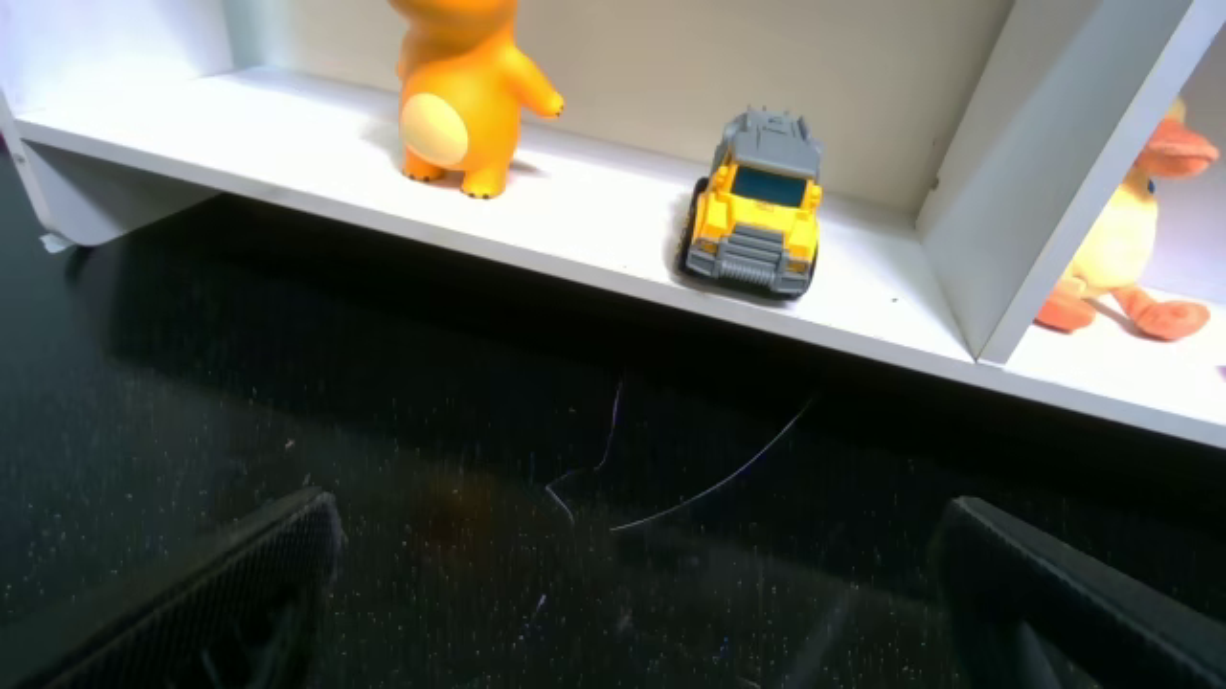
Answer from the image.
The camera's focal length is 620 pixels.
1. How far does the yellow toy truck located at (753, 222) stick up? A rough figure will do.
70 millimeters
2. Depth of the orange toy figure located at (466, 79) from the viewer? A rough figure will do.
310 millimeters
